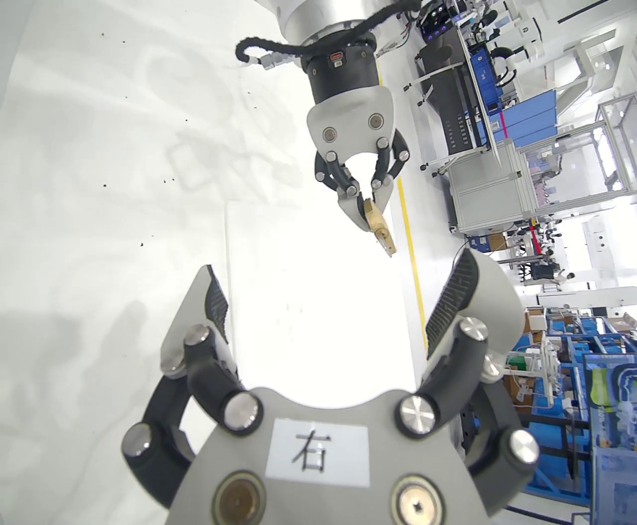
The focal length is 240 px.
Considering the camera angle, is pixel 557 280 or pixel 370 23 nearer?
pixel 370 23

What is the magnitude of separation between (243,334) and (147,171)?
8.43 inches

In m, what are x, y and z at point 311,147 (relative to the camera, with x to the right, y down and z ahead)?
(-0.018, -0.185, 0.420)

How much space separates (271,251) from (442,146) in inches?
145.86

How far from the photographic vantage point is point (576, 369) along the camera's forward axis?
2.629 metres

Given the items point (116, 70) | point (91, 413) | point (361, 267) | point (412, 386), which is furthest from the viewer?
point (412, 386)

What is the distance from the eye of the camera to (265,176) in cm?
34.6

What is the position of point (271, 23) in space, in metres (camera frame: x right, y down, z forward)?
(-0.093, -0.421, 0.411)

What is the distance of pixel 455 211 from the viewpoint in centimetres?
284.2

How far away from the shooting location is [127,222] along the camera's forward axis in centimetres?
22.8

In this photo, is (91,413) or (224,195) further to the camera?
(224,195)

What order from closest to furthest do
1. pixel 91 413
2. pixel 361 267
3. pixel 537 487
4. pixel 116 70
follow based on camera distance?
1. pixel 91 413
2. pixel 116 70
3. pixel 361 267
4. pixel 537 487

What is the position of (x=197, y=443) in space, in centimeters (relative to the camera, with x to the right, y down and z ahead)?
(-12.9, 20.1, 22.9)

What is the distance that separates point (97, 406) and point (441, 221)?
298.6 centimetres

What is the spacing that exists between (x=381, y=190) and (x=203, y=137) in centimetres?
23.8

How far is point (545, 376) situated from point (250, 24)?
3.104m

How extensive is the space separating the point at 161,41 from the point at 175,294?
32.3 centimetres

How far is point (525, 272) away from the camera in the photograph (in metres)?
5.509

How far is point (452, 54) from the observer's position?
285.3cm

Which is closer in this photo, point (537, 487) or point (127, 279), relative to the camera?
point (127, 279)

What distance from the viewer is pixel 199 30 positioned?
0.316 metres

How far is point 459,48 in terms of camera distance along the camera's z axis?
2793mm

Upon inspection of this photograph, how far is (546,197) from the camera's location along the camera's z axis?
2.310 m
